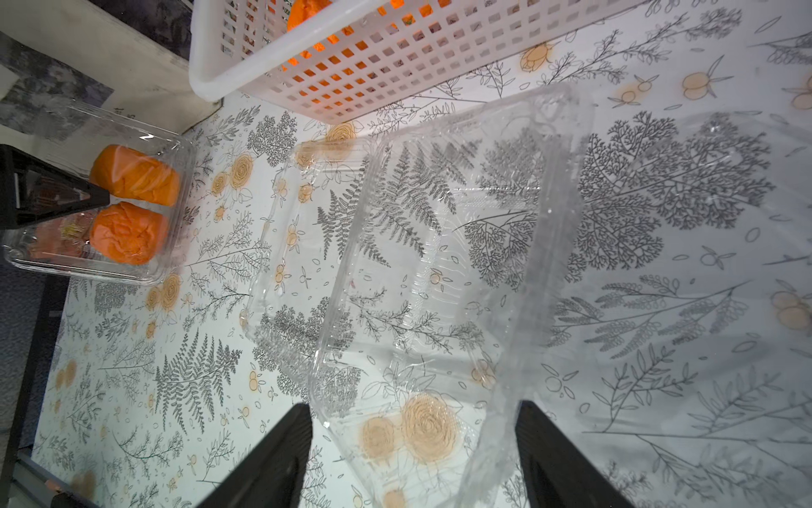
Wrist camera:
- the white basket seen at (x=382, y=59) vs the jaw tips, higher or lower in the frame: higher
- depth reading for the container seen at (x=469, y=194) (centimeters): 21
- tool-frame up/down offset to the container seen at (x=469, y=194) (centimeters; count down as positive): -3
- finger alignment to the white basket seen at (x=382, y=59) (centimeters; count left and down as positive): (2, -11)
